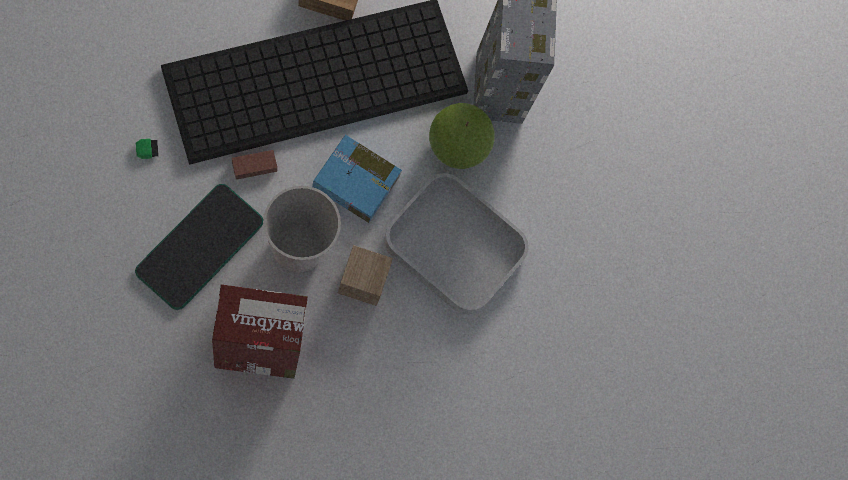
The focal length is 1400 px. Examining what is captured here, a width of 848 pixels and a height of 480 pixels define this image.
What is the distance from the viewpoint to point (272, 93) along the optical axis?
1.719m

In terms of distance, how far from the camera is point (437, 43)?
69.51 inches

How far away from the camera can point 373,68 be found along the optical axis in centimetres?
174.5

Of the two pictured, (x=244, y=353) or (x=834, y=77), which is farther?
(x=834, y=77)

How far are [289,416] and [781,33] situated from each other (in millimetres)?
818

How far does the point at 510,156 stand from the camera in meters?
1.755

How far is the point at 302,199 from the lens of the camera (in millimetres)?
1625

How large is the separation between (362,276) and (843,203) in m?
0.634

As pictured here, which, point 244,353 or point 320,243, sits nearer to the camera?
point 244,353

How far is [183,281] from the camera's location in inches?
64.97

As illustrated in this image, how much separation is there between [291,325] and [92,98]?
0.426 meters

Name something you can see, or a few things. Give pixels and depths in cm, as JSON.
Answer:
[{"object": "tray", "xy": [456, 243], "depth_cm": 171.1}, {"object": "phone", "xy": [199, 246], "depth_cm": 166.4}]

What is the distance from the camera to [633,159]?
69.86 inches

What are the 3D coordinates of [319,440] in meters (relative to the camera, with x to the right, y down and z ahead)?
(-0.121, 0.232, 1.628)

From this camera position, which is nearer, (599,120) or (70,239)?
(70,239)

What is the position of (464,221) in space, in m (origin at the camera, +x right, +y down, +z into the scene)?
(0.050, -0.023, 1.720)

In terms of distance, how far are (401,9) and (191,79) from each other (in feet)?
0.918

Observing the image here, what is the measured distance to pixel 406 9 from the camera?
69.93 inches
